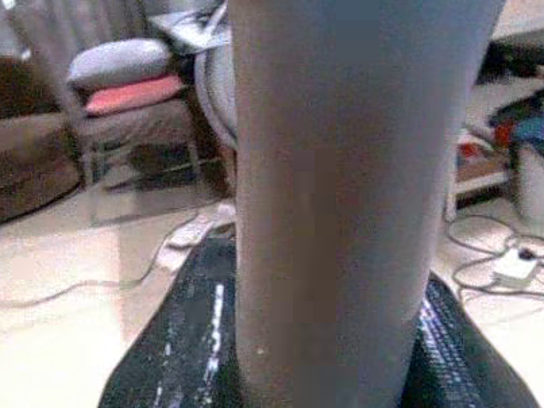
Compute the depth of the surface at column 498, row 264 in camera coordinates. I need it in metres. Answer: 1.348 metres
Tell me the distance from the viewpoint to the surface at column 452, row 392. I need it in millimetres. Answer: 55 millimetres
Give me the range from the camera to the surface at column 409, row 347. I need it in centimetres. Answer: 6.0 centimetres
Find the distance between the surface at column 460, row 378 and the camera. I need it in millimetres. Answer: 56 millimetres
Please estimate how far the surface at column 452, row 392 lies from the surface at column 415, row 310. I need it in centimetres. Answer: 1.0 centimetres
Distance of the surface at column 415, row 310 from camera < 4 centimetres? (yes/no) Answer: no
